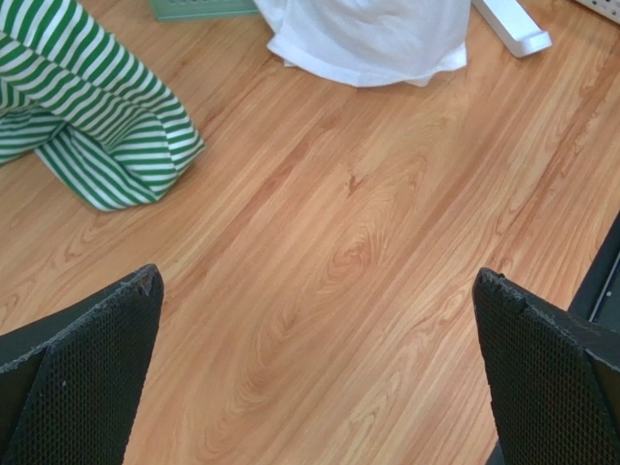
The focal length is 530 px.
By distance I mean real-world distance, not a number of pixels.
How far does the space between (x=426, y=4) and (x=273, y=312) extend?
0.29 m

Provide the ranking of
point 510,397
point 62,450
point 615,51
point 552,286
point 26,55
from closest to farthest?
point 62,450, point 510,397, point 26,55, point 552,286, point 615,51

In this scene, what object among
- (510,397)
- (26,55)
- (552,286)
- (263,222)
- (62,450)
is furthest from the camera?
(263,222)

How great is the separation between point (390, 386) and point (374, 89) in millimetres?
288

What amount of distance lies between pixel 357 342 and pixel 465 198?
0.520ft

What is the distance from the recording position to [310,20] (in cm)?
50.9

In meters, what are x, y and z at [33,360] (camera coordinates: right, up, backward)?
(-0.044, -0.020, -0.085)

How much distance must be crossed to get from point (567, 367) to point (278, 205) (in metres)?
0.40

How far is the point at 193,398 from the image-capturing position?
0.41m

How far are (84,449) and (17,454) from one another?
0.02 m

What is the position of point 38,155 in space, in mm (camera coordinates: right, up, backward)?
(-271, 77, -530)

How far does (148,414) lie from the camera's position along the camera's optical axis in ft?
1.33

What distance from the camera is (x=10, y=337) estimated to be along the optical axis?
95mm

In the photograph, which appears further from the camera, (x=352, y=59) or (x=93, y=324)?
(x=352, y=59)

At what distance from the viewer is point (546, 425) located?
3.98 inches

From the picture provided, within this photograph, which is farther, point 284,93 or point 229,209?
point 284,93

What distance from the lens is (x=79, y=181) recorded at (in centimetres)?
49.9

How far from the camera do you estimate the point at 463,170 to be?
475 millimetres

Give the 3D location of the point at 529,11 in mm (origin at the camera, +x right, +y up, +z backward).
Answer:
(235, 237, -556)

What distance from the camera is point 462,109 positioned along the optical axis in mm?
505

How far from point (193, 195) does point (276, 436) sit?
0.734 ft

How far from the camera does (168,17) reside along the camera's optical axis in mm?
599

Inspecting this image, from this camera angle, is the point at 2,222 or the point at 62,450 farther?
the point at 2,222
